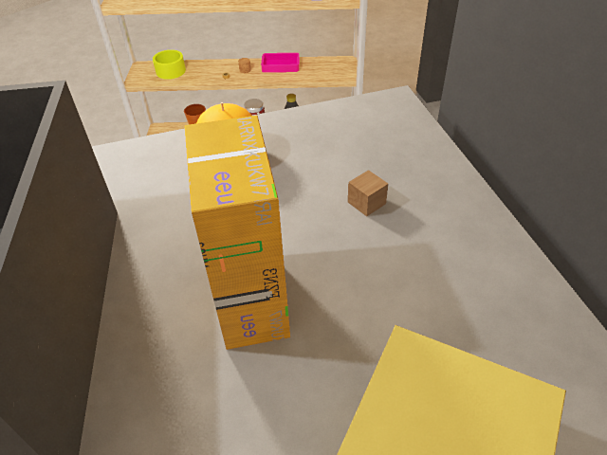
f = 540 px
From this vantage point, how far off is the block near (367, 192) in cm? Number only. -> 57.8
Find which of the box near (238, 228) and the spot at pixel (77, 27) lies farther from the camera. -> spot at pixel (77, 27)
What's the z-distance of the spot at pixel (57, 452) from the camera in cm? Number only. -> 38.6
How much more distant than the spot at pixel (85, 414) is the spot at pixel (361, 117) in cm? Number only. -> 28.0
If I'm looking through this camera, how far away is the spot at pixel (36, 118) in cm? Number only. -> 50.4
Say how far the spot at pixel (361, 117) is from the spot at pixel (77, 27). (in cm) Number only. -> 276.3
